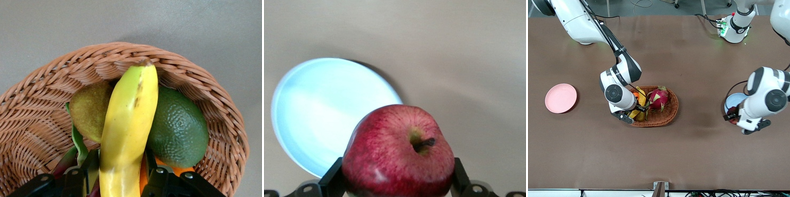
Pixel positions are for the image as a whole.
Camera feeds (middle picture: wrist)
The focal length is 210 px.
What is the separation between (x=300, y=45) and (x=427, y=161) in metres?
0.27

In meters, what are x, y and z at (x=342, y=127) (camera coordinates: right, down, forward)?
(-0.081, 0.045, 0.331)

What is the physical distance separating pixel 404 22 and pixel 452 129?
17.2cm

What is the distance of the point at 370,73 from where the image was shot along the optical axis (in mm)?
289

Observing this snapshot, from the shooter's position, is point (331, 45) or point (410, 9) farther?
point (331, 45)

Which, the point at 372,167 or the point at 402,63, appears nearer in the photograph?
the point at 372,167

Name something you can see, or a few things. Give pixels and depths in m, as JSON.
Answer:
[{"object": "apple", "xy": [399, 158], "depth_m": 0.111}, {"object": "blue plate", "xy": [320, 108], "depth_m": 0.327}]

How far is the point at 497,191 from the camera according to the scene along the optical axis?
1.082 feet

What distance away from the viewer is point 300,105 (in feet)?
1.08

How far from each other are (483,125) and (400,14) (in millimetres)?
201

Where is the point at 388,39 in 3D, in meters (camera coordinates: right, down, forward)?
(-0.009, -0.082, 0.286)

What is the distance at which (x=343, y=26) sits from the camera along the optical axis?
291 millimetres

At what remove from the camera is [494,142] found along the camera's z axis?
1.003 ft

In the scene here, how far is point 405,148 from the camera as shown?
116mm

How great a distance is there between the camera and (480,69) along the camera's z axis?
27.8 centimetres

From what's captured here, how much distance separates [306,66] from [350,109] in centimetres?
8.7

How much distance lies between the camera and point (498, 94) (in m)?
0.28

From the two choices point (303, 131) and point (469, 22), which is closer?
point (469, 22)
